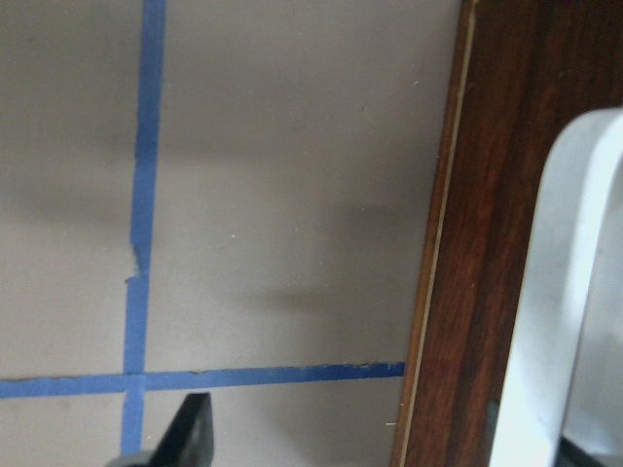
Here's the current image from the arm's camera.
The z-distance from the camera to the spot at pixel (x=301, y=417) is 263 mm.
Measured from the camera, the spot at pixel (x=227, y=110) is 220 mm away.
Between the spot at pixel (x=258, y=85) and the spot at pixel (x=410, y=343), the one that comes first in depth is the spot at pixel (x=258, y=85).
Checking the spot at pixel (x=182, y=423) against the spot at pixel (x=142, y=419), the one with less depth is the spot at pixel (x=182, y=423).
